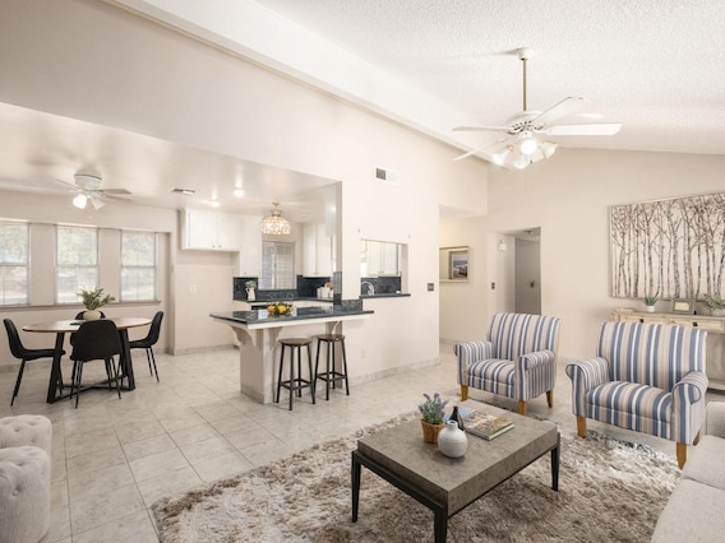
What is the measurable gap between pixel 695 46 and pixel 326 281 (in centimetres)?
649

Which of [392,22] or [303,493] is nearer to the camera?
[303,493]

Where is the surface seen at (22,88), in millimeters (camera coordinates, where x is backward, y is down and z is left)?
(-2534, -1240, 2301)

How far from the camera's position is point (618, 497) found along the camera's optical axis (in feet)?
7.38

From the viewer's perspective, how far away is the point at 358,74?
3.73m

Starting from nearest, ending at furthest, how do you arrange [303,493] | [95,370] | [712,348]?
[303,493]
[712,348]
[95,370]

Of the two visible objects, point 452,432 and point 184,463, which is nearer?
point 452,432

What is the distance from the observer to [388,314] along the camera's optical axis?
5.09m

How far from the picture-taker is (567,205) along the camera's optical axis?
5678 mm

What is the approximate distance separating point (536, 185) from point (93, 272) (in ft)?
23.7

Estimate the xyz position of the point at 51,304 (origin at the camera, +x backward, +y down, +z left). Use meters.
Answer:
(-5.60, 0.49, 4.64)

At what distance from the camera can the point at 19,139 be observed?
3.12 metres

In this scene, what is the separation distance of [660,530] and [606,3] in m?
2.78

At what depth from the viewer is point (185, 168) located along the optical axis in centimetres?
390

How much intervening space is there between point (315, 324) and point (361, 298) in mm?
656

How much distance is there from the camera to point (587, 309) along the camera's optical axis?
5.48 meters

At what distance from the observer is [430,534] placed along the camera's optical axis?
6.40 feet

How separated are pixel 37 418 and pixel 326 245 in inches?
217

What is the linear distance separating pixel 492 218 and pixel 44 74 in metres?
6.05

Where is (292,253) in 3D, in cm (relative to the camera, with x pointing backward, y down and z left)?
(-802, -40, 148)

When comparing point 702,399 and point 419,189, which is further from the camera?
point 419,189

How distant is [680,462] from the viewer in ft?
8.58

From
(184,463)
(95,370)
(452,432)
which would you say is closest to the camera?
(452,432)
